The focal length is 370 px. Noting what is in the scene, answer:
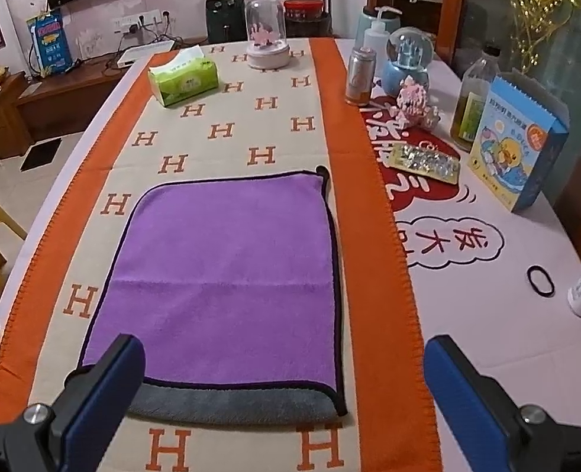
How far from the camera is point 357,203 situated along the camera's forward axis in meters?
0.51

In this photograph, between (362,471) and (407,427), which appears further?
(407,427)

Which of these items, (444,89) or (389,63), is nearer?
(389,63)

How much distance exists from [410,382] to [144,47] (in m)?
2.28

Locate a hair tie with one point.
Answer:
[541, 281]

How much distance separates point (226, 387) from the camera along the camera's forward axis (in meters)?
0.34

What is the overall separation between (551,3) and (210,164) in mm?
683

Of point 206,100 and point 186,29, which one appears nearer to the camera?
point 206,100

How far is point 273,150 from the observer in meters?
0.59

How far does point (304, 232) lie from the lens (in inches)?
18.23

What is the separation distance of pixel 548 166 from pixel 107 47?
2.50 metres

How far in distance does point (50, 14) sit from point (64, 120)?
2.540ft

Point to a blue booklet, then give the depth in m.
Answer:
[516, 148], 0.440 m

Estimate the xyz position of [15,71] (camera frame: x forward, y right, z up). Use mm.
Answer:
(1837, -1974, 1188)

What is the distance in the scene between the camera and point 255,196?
510mm

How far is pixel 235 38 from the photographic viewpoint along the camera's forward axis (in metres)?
1.78

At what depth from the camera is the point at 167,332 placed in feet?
1.24

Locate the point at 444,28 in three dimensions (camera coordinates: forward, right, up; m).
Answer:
(0.847, 0.443, 0.595)

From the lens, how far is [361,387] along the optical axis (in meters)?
0.34
